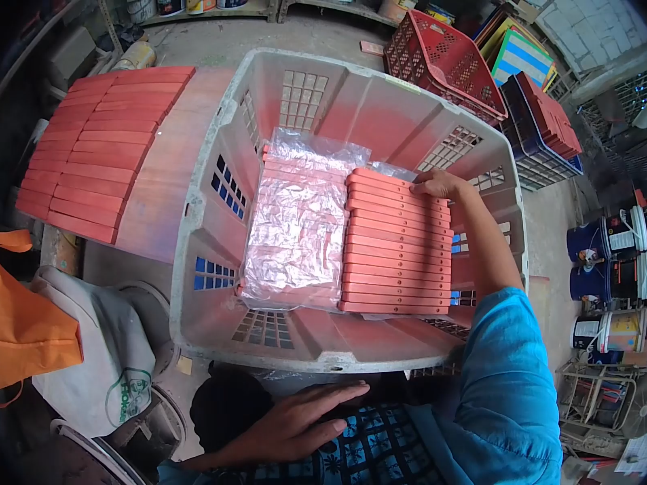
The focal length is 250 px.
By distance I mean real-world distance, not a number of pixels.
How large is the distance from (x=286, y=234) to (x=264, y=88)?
252 mm

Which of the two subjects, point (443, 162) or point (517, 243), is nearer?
point (517, 243)

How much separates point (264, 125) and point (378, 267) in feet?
1.096

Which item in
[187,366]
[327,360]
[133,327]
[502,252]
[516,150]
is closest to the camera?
[327,360]

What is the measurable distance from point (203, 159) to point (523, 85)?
1.200 metres

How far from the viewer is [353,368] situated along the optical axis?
226mm

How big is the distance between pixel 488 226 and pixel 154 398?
36.68 inches

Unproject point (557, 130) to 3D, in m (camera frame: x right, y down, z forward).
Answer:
(0.982, -0.492, 0.609)

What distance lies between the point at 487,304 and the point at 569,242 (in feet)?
6.046

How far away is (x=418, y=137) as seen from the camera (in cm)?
41.5

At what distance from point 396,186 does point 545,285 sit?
67.6 cm

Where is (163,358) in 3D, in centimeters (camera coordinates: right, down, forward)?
(-47.5, 33.5, 56.1)

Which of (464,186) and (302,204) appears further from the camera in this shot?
(302,204)

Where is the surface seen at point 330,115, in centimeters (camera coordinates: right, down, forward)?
(0.9, -21.6, 38.2)

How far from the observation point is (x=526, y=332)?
184 mm

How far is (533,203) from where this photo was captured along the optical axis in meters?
1.071

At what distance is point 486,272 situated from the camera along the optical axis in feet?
0.897

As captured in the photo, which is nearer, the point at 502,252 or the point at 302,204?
the point at 502,252

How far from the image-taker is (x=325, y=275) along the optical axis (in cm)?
42.3

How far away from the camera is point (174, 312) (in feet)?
0.643

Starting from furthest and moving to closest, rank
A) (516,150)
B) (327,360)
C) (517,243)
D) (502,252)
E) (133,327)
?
(516,150) > (133,327) > (517,243) > (502,252) > (327,360)

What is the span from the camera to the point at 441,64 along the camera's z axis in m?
1.003

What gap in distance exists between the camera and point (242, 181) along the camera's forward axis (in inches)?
14.35
